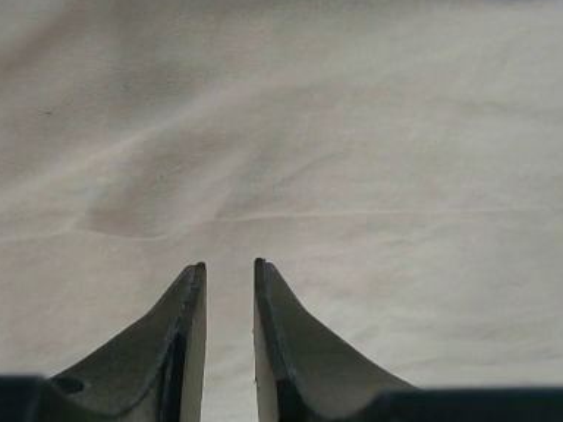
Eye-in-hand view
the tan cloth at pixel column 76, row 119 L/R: left
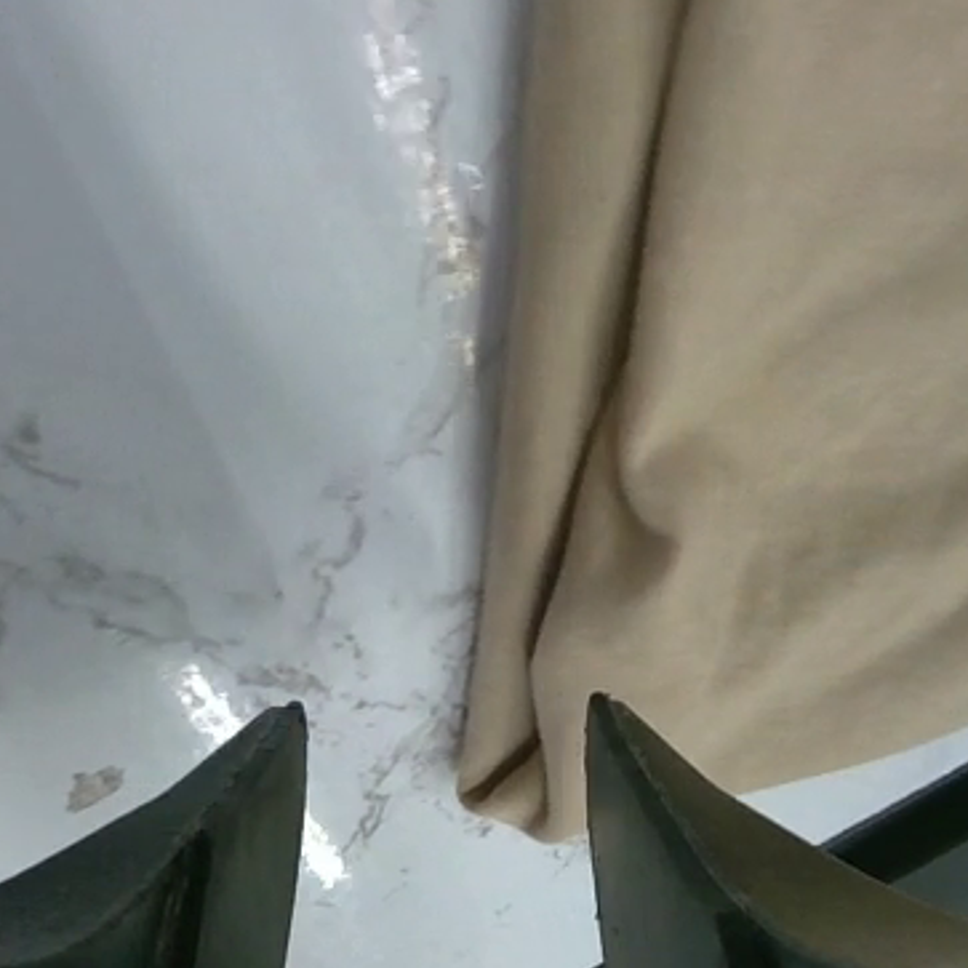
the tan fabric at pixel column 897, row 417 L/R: right
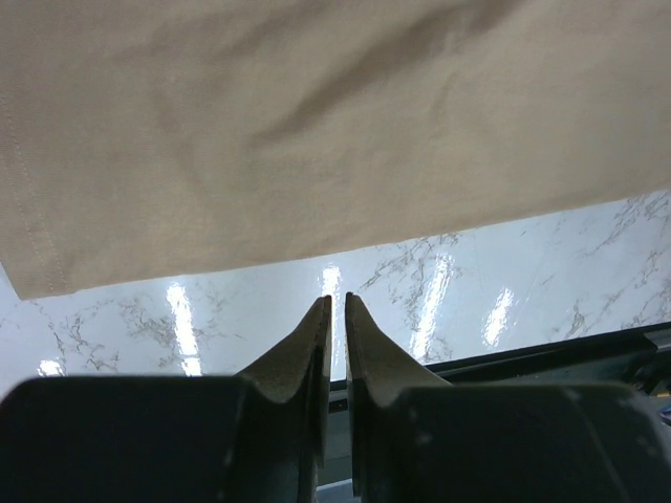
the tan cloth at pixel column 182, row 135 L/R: left
